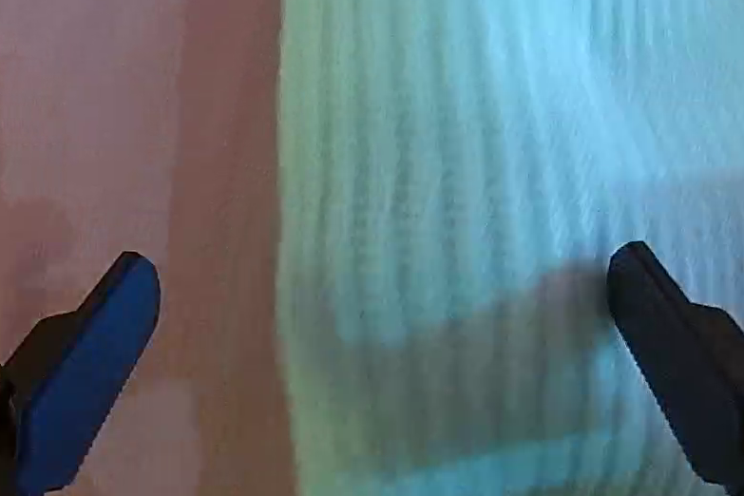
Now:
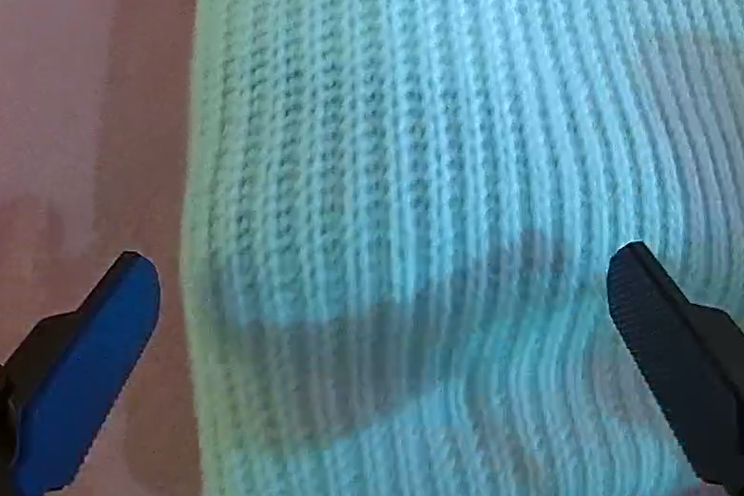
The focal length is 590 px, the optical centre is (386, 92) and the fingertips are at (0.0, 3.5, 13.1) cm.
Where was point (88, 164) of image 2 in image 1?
[160, 204]
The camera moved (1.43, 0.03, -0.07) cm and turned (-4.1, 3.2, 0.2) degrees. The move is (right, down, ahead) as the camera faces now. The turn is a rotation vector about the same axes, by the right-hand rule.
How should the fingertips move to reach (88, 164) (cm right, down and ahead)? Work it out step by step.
Same point in image 1: (160, 204)
Lens distortion: too large to triangulate
Depth ≈ 15.9 cm
Right of the camera ≈ -8.9 cm
Down from the camera ≈ 2.2 cm
Offset = (right, down, depth) - fingertips = (-8.9, 2.2, 15.9) - (0.0, 3.5, 13.1) = (-8.9, -1.3, 2.8) cm
Between the fingers? no
